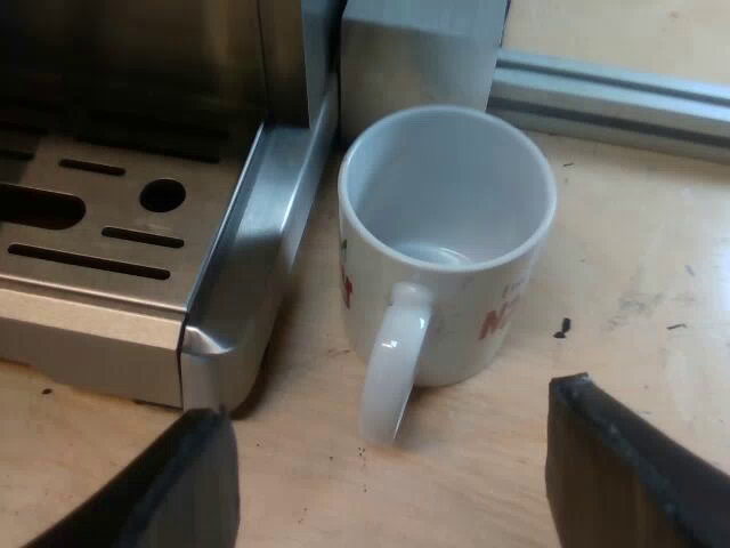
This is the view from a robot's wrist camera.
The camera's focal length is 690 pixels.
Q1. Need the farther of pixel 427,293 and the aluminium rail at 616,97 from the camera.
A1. aluminium rail at 616,97

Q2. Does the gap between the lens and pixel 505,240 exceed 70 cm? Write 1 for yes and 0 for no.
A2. 0

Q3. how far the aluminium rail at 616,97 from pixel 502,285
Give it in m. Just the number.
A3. 0.188

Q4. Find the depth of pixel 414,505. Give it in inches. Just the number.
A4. 11.5

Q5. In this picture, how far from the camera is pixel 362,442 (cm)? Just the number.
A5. 30.6

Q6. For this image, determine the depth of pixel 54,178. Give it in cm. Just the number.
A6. 30.2

